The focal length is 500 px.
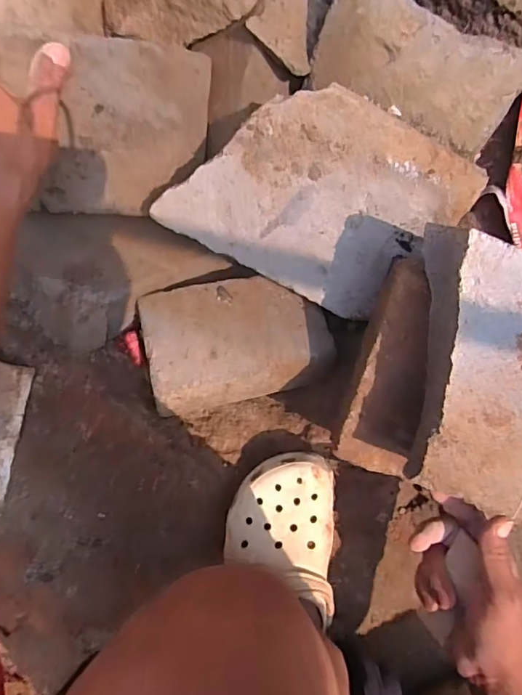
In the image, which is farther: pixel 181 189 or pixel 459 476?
pixel 181 189

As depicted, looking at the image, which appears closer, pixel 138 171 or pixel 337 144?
pixel 337 144

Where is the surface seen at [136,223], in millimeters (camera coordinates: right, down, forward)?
(-140, -143, 584)

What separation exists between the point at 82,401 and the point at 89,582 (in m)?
0.20

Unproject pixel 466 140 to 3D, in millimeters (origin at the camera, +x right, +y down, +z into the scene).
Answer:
(209, -211, 482)

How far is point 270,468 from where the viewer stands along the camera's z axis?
1.763 feet

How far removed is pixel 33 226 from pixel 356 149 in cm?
35.5

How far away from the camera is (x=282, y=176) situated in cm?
47.5

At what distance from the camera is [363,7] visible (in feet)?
1.41

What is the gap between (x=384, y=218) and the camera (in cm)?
47.8

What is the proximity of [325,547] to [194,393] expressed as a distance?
208 millimetres

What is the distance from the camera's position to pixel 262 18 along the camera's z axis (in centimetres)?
47.4

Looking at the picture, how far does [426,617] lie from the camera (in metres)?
0.44

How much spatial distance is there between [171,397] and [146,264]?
0.16 m

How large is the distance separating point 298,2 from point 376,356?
0.35m

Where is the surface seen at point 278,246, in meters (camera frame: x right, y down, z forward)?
(0.020, -0.104, 0.509)

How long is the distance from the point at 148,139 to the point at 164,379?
0.25 metres

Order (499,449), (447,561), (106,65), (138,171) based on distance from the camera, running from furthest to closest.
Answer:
(138,171), (106,65), (447,561), (499,449)

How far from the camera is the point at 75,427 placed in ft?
1.84

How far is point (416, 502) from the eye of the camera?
0.55 metres

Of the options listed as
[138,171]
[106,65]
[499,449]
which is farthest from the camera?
[138,171]

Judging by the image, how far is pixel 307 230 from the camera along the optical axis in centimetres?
49.6

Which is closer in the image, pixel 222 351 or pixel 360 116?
pixel 360 116
